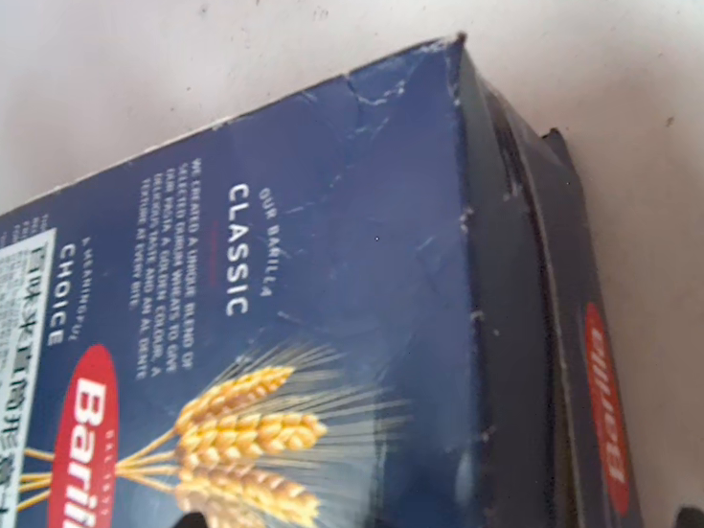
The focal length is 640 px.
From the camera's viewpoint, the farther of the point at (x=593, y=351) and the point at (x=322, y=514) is the point at (x=593, y=351).
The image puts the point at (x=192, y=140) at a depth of 15.9 centimeters.
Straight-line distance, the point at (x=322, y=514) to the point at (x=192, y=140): 8.6 centimeters.
